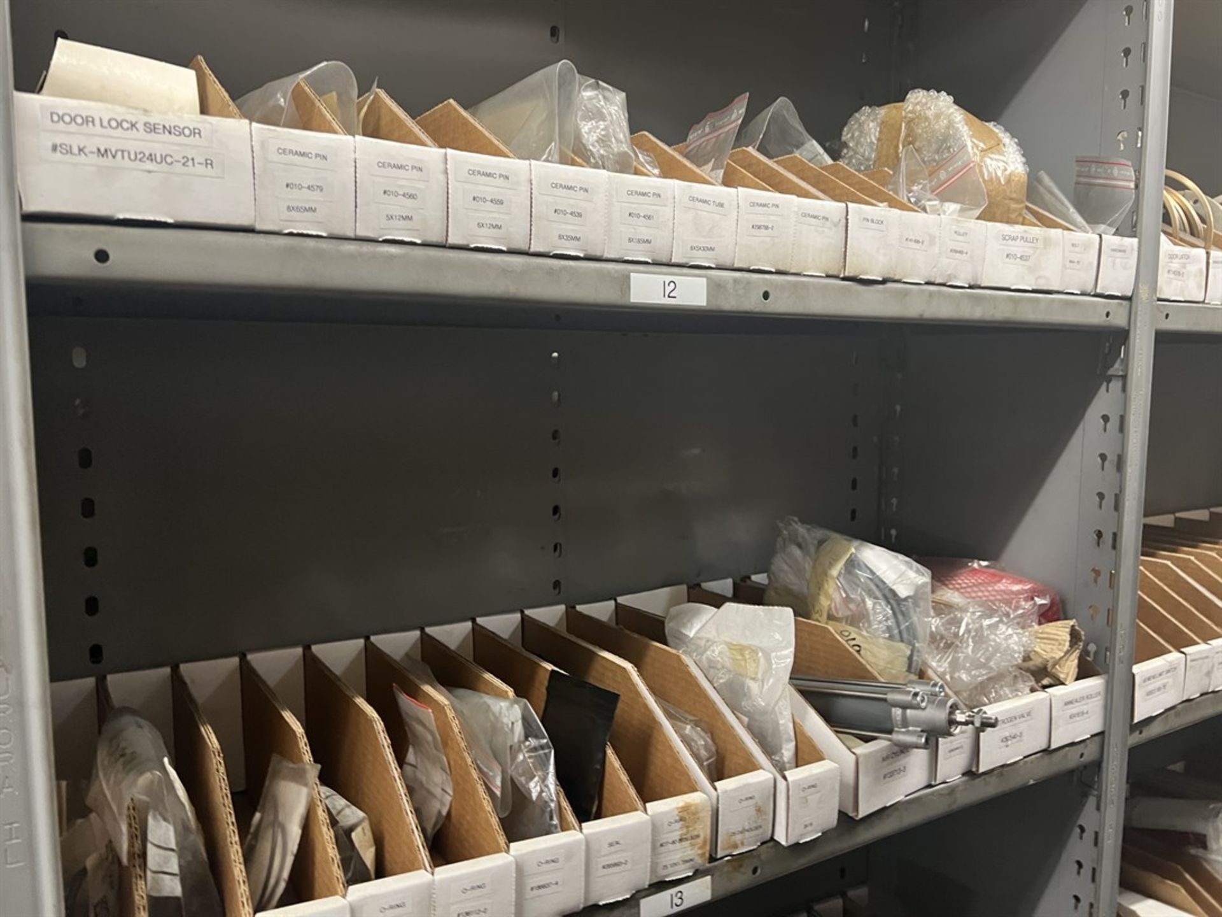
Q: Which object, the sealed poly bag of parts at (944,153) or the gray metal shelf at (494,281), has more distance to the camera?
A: The sealed poly bag of parts is more distant.
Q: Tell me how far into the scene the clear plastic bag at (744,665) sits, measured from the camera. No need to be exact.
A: Maybe 1.2 m.
